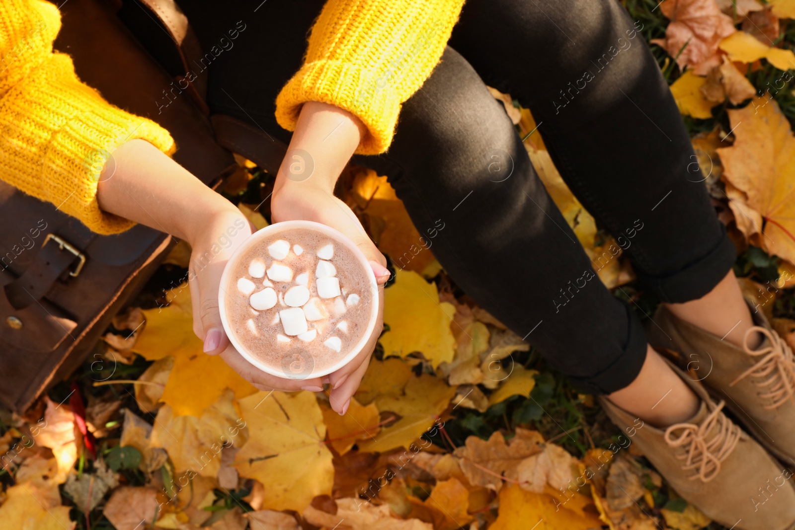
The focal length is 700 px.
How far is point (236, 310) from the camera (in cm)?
43.3
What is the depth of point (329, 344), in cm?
43.6
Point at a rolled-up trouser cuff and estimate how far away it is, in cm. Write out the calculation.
Position in the image: (693, 275)
Endpoints: (655, 294), (736, 252)
Apparent size = √((736 − 655)² + (294 − 252)²) = 91 px
Physical size ≈ 8.6 cm
Distance from the camera = focal length × physical size ÷ apparent size = 700 × 8.6 ÷ 91 = 66.2 cm
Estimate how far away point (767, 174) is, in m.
0.774
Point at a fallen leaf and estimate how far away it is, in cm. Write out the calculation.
Position in the image: (187, 356)
Endpoints: (157, 308), (212, 402)
Apparent size = √((212 − 157)² + (402 − 308)²) = 109 px
Physical size ≈ 10.8 cm
Distance from the camera = focal length × physical size ÷ apparent size = 700 × 10.8 ÷ 109 = 69.4 cm
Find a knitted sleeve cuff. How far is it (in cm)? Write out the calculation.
Position in the image: (346, 97)
Endpoints: (287, 83), (398, 113)
Apparent size = √((398 − 287)² + (113 − 83)²) = 115 px
Physical size ≈ 8.0 cm
Distance from the camera = focal length × physical size ÷ apparent size = 700 × 8.0 ÷ 115 = 48.7 cm
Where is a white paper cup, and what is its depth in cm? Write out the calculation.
Position in the image: (296, 354)
Endpoints: (284, 221), (305, 378)
Apparent size = √((305 − 284)² + (378 − 221)²) = 158 px
Physical size ≈ 9.8 cm
Distance from the camera = focal length × physical size ÷ apparent size = 700 × 9.8 ÷ 158 = 43.4 cm
